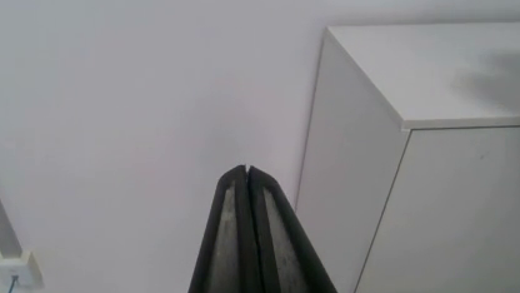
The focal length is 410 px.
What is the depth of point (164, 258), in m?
0.723
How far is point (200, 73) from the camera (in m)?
0.519
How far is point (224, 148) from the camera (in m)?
0.591
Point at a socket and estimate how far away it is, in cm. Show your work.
Pixel: (21, 267)
Edges: (2, 279), (37, 268)
Span in pixels = √((37 − 2)² + (279 − 268)²) = 37 px
Actual span ≈ 6.6 cm
Depth = focal length × actual span ÷ span in pixels = 410 × 6.6 ÷ 37 = 73.1 cm
